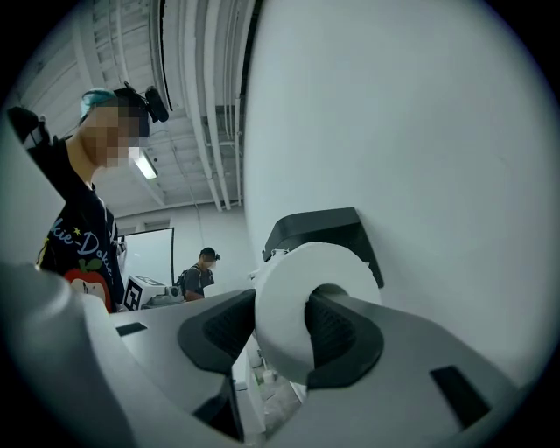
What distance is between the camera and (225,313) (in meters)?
0.061

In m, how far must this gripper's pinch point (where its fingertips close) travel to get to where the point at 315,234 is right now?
0.067

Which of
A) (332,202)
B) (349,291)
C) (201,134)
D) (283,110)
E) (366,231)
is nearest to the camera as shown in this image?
(349,291)

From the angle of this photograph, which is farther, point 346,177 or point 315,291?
point 346,177

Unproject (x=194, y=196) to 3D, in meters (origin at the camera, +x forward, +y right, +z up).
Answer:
(2.379, -1.740, 0.544)

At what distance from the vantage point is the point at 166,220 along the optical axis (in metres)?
2.314

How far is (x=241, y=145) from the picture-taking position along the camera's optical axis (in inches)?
58.89

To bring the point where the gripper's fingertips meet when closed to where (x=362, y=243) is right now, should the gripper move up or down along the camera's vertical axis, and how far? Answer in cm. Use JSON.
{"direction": "up", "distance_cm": 2.9}

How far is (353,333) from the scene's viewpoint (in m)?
0.044

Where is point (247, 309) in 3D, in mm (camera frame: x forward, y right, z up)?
(83, -24, -61)

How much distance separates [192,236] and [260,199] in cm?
217.0

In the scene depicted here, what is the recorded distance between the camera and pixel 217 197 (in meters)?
2.157

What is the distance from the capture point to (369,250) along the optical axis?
134 millimetres

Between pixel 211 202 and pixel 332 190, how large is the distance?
2.926 metres

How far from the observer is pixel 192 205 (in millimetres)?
2520

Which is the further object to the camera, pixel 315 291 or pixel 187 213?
pixel 187 213

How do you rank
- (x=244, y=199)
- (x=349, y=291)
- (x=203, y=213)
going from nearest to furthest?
(x=349, y=291), (x=244, y=199), (x=203, y=213)

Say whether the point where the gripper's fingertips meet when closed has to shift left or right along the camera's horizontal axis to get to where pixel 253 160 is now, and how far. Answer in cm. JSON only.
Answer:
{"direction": "left", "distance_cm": 17.6}

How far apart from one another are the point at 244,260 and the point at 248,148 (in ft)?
5.749

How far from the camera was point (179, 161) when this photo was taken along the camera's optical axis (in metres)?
1.657

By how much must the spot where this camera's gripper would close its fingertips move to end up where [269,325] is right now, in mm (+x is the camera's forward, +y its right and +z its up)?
(-29, 0, -17)

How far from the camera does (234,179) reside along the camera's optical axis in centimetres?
211.5

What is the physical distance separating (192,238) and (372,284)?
8.936ft

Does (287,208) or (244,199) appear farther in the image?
(244,199)

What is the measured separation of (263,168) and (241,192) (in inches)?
75.35

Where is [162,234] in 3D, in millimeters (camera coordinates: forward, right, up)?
(1099, -1225, -121)

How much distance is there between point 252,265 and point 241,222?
2.833 feet
